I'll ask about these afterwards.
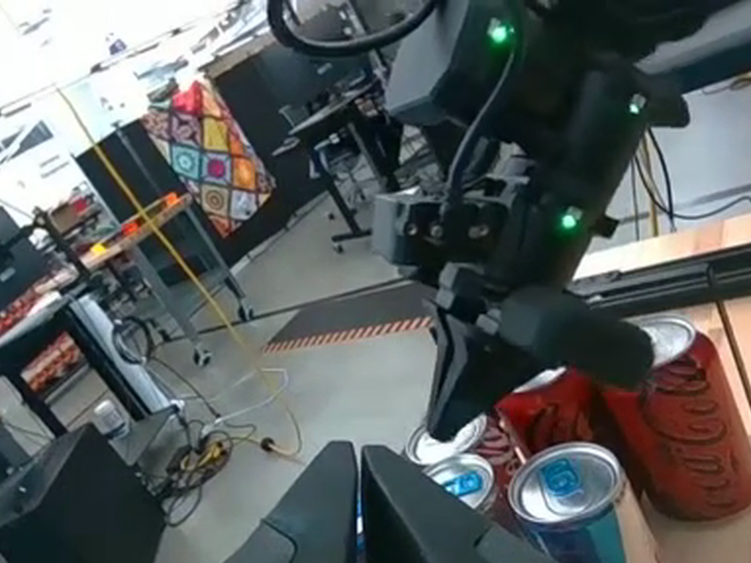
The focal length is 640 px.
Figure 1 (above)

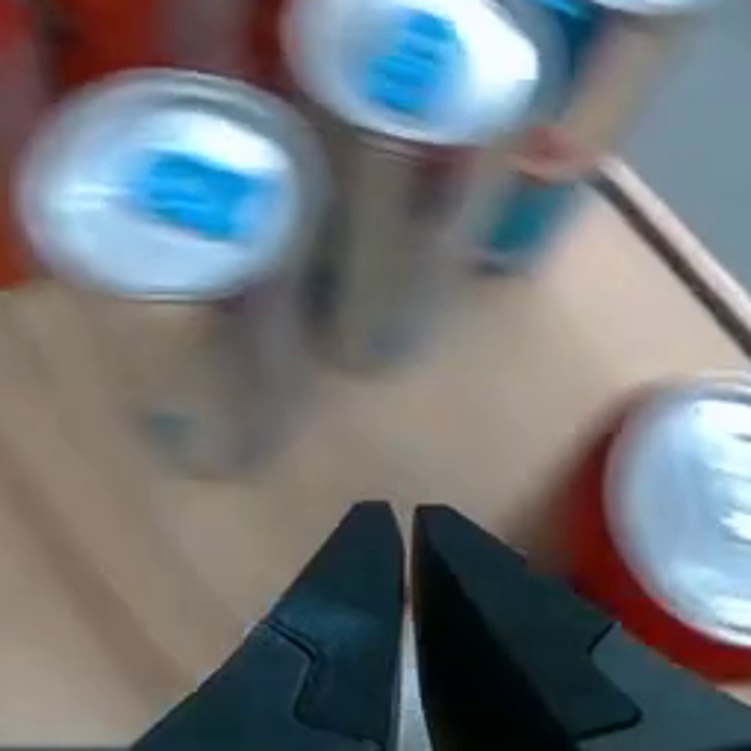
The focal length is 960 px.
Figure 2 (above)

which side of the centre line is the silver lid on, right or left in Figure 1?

right

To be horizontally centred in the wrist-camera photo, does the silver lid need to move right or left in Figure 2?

right

